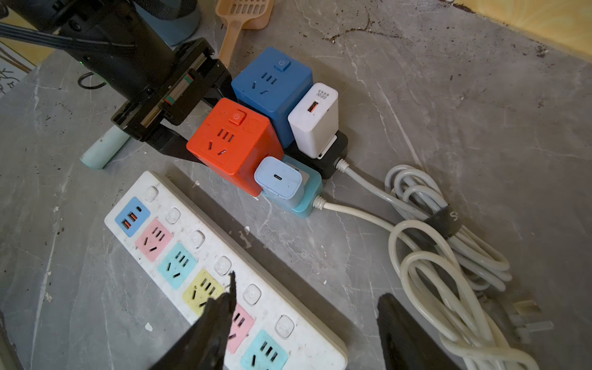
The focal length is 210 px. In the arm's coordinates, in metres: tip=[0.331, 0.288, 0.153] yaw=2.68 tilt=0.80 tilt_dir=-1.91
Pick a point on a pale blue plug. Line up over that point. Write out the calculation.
Pale blue plug: at (279, 179)
Where the gripper would land: (317, 281)
Gap right in the image ~ -0.028 m
Gap up in the image ~ 0.081 m
Image right, in the arm's axes = (cos(yaw), sin(yaw)) = (cos(2.68), sin(2.68)) = (-0.895, 0.445)
Image up, in the arm's axes = (-sin(yaw), cos(yaw)) = (-0.445, -0.895)
Move = gap right * image right + gap up * image up = -0.028 * (-0.895, 0.445) + 0.081 * (-0.445, -0.895) = (-0.011, -0.085) m
New position = tip + move = (0.331, 0.288) + (-0.011, -0.085) = (0.320, 0.203) m
Distance to move = sqrt((-0.011)**2 + (-0.085)**2) = 0.086 m
Lined up to begin with (within 0.02 m)? 0.086 >= 0.02, so no
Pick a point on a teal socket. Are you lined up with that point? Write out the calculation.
Teal socket: at (307, 199)
Where the gripper would land: (317, 281)
Gap right in the image ~ -0.007 m
Gap up in the image ~ 0.076 m
Image right, in the arm's axes = (cos(yaw), sin(yaw)) = (cos(2.68), sin(2.68)) = (-0.895, 0.445)
Image up, in the arm's axes = (-sin(yaw), cos(yaw)) = (-0.445, -0.895)
Move = gap right * image right + gap up * image up = -0.007 * (-0.895, 0.445) + 0.076 * (-0.445, -0.895) = (-0.028, -0.071) m
New position = tip + move = (0.331, 0.288) + (-0.028, -0.071) = (0.303, 0.217) m
Distance to move = sqrt((-0.028)**2 + (-0.071)**2) = 0.076 m
Lined up (within 0.02 m)? 0.076 >= 0.02, so no
